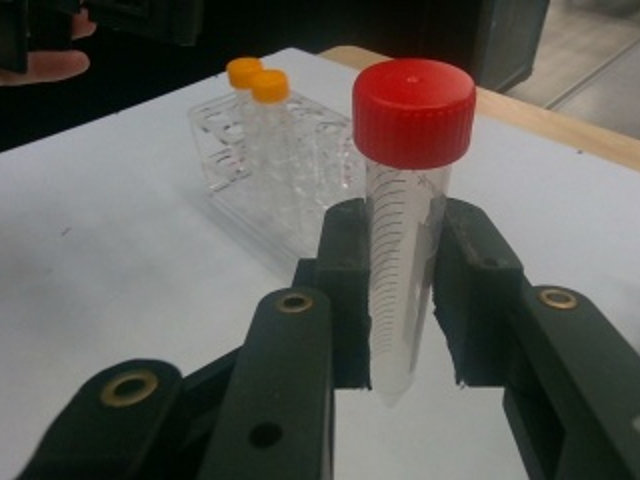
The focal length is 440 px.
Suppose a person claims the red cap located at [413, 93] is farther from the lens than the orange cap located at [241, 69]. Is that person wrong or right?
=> wrong
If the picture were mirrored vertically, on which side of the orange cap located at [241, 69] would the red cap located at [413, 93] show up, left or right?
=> right
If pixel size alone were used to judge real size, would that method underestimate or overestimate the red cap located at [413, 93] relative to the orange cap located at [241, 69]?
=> overestimate
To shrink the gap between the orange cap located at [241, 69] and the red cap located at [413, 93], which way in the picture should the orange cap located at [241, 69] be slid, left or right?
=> right
